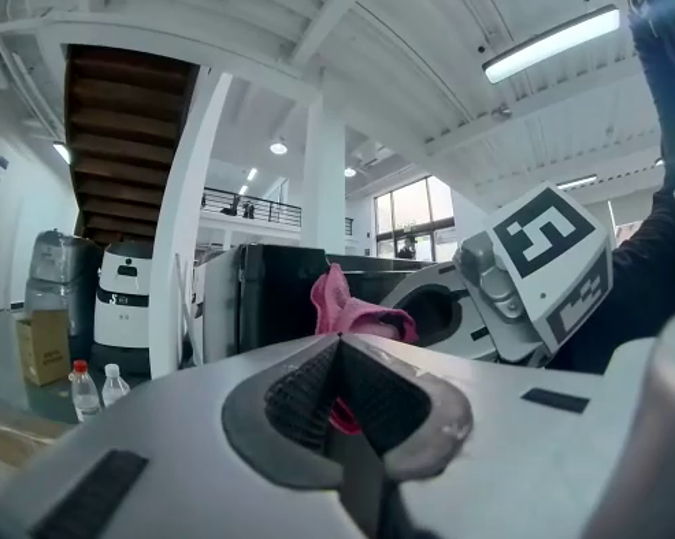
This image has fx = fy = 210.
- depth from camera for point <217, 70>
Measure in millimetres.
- 984 millimetres
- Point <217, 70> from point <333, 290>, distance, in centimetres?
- 192.0 centimetres
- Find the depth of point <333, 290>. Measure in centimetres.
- 16.3 centimetres
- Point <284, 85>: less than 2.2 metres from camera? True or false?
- true
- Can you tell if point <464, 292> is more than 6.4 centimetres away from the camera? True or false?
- true
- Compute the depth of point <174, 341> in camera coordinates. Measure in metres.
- 1.224 metres
